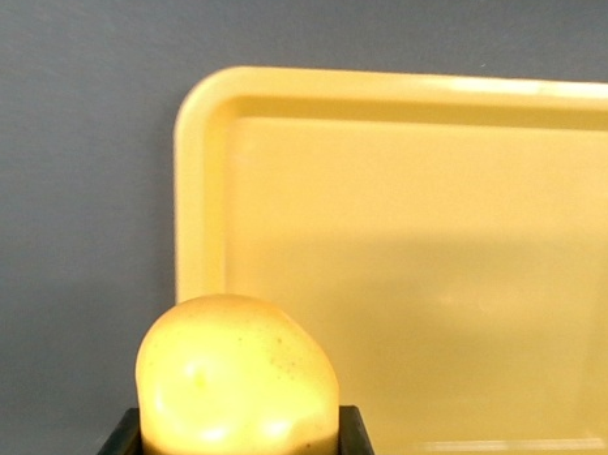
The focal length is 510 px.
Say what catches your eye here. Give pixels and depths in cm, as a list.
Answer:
- tray (586, 205): 33.2 cm

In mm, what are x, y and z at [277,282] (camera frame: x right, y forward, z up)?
(-17, 313, -34)

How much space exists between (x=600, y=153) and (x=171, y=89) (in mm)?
266

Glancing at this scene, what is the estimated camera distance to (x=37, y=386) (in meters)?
0.310

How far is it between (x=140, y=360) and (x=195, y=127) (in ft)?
0.516

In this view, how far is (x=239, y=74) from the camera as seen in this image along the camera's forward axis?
0.269m

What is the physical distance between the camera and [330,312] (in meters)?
0.320

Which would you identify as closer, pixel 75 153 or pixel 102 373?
pixel 75 153

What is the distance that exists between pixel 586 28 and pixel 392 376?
243 mm

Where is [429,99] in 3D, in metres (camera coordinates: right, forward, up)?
(0.069, 0.287, 0.070)

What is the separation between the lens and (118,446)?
126 millimetres

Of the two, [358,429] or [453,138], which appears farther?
[453,138]

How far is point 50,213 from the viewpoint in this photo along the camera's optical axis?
295mm

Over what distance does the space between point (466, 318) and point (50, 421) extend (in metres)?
0.282

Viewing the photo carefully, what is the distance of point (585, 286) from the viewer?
1.119 feet

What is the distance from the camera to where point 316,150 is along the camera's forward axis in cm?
30.5

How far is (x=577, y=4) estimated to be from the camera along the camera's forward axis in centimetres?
31.4

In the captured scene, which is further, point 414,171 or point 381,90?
point 414,171
